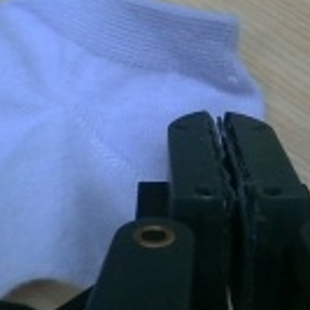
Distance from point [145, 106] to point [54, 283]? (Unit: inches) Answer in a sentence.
Measured point to point, point [54, 283] and point [145, 106] are 1.5 inches apart.
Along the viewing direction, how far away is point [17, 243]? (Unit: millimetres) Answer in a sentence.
Relative to the camera, point [17, 243] sits at a depth of 93 millimetres.
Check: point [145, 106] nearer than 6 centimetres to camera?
no
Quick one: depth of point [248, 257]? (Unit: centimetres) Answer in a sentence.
The estimated depth of point [248, 257] from the camera is 7.4 centimetres.
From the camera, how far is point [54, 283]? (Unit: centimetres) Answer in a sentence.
Relative to the camera, point [54, 283] sits at a depth of 9.3 centimetres.
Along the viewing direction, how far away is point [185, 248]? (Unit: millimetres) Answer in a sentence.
The camera sees point [185, 248] at a depth of 66 millimetres.
